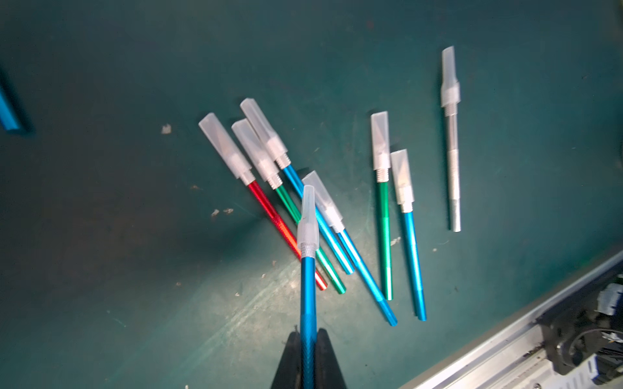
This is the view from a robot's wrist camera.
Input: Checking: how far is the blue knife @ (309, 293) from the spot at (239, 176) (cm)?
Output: 8.6
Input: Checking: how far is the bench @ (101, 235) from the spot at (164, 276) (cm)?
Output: 4.5
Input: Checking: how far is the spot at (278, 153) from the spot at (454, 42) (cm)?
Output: 17.5
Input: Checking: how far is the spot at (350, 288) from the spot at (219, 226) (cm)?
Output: 11.3
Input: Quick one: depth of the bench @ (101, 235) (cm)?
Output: 13.9
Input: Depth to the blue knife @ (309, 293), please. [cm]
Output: 11.8
